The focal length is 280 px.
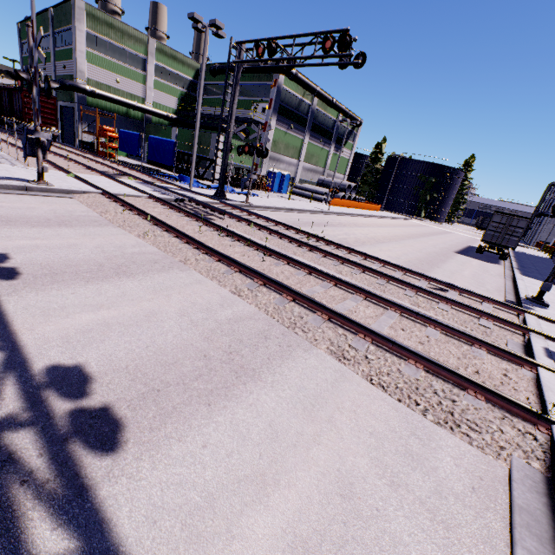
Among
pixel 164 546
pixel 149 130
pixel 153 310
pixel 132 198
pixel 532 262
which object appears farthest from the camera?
pixel 149 130

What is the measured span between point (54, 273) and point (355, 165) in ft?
263

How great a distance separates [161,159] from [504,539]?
2670cm

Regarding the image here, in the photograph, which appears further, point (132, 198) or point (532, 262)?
point (532, 262)

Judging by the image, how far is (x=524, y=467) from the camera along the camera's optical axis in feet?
11.0

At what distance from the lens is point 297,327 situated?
538 centimetres

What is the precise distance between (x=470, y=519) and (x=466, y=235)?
53269 mm

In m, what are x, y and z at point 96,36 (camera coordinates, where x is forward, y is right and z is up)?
(32.06, -20.89, 27.80)

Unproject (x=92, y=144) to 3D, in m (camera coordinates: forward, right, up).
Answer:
(34.16, -22.79, 16.38)

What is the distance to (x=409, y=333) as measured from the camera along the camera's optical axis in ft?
19.8

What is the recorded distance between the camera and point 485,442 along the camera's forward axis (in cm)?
361

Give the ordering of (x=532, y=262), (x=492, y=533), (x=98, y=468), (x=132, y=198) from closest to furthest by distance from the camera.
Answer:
(x=98, y=468), (x=492, y=533), (x=132, y=198), (x=532, y=262)

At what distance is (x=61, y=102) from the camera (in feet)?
120

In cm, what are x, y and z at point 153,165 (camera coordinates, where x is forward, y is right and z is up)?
(3541, -1577, 1433)

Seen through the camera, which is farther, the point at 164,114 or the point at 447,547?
the point at 164,114

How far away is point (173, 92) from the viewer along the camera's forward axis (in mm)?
40375

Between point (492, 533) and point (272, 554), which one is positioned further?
point (492, 533)

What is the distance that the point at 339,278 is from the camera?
7.82 meters

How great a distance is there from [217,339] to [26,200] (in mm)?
9684

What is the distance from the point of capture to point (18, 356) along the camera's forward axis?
131 inches

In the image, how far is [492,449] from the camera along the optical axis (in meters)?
3.53

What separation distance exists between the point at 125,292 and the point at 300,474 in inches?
170

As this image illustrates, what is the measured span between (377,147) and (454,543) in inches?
3135
